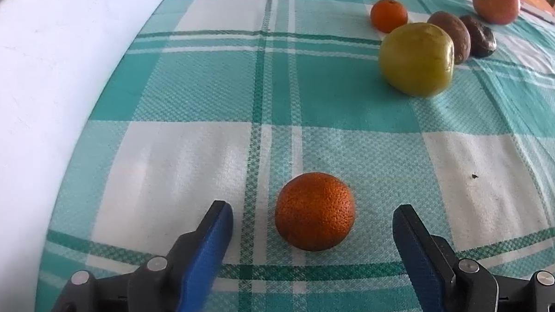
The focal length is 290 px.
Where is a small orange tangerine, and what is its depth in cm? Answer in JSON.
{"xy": [315, 219], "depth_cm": 10.2}
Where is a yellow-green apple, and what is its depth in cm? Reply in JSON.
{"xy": [417, 59], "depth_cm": 15.6}
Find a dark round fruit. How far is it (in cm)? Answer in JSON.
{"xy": [479, 35], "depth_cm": 22.5}
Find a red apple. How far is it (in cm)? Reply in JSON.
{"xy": [496, 1], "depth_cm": 27.6}
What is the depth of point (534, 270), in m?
0.108
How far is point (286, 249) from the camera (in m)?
0.115
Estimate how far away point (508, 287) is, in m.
0.063
